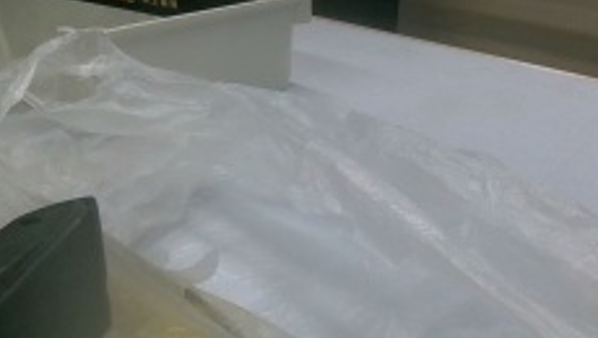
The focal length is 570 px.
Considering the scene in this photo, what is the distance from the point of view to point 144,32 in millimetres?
373

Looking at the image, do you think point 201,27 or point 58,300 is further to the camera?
point 201,27

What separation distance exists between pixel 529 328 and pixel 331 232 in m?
0.098

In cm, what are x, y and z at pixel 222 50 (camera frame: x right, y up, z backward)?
(-5.6, 8.7, -42.2)

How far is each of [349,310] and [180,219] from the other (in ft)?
0.335

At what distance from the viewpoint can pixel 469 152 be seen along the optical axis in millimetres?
360

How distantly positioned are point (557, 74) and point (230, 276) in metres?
0.377

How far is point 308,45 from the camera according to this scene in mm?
619

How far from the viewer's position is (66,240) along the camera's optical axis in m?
0.084

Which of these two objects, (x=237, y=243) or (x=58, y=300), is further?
(x=237, y=243)

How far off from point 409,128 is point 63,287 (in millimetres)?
342

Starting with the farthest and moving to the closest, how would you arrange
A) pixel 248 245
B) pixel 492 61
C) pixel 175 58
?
pixel 492 61 > pixel 175 58 > pixel 248 245

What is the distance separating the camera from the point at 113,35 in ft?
1.174

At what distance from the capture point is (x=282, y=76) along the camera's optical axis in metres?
0.475

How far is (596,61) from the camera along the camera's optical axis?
1473 millimetres

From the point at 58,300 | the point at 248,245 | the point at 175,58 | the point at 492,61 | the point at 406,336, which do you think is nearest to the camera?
the point at 58,300

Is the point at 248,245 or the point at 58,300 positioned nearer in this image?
the point at 58,300

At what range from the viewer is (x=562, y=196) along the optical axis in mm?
307

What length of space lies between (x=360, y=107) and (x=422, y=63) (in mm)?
129

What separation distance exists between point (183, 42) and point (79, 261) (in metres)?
0.327

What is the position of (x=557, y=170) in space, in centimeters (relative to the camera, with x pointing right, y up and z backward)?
(15.7, -0.1, -33.5)

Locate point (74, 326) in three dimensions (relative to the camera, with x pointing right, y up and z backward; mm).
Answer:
(-34, -24, -87)

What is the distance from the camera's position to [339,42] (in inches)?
24.38
